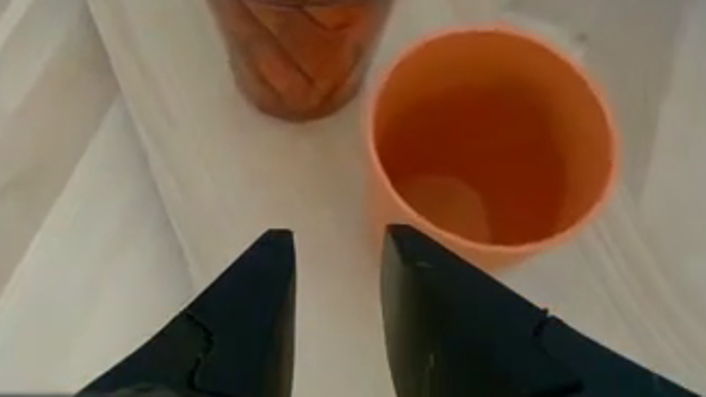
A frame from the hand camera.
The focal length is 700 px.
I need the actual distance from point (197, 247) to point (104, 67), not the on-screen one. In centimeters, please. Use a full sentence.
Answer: The direct distance between point (197, 247) and point (104, 67) works out to 14.0 centimeters.
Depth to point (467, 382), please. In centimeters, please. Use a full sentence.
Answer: Point (467, 382) appears at a camera distance of 7.5 centimeters.
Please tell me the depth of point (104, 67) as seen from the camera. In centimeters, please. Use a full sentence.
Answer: Point (104, 67) sits 38.5 centimeters from the camera.
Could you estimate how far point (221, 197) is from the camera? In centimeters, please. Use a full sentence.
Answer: The camera sees point (221, 197) at a depth of 32.3 centimeters.
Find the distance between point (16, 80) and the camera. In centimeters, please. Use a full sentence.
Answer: Along the camera's viewing axis, point (16, 80) is 37.7 centimeters out.
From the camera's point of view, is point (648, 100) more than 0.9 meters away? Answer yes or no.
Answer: No.
